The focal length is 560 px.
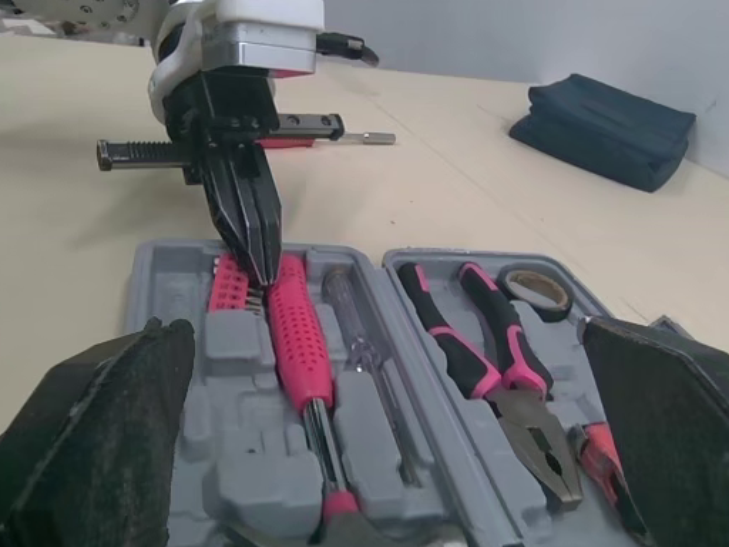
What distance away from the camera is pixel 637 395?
84 millimetres

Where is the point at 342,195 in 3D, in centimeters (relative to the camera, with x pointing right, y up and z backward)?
(-1.6, 5.7, -41.7)

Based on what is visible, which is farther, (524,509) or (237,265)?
(237,265)

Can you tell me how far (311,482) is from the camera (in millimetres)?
186

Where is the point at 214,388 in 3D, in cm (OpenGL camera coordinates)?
(-5.9, -4.5, -22.0)

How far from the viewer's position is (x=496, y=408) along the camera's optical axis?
9.25 inches

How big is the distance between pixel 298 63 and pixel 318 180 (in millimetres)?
202

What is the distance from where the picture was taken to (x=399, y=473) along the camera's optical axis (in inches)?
7.90

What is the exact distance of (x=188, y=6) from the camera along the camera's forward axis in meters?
0.27

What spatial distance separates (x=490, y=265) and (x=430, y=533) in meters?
0.19

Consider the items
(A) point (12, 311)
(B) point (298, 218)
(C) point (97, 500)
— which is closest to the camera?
(C) point (97, 500)

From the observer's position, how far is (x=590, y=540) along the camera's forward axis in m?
0.19

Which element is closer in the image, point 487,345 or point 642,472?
point 642,472

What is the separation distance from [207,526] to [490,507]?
9.3cm

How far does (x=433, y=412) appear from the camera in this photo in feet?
0.73

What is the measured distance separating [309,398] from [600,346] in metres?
0.14

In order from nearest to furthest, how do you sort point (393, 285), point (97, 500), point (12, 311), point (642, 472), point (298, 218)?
point (97, 500), point (642, 472), point (12, 311), point (393, 285), point (298, 218)

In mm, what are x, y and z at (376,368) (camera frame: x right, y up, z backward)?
(6, -41, -246)

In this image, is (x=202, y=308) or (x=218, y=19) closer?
(x=218, y=19)

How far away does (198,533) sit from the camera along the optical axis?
0.545 ft

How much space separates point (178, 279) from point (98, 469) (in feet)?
0.73

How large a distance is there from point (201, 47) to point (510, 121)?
0.55 m

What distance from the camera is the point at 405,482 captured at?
0.649 ft
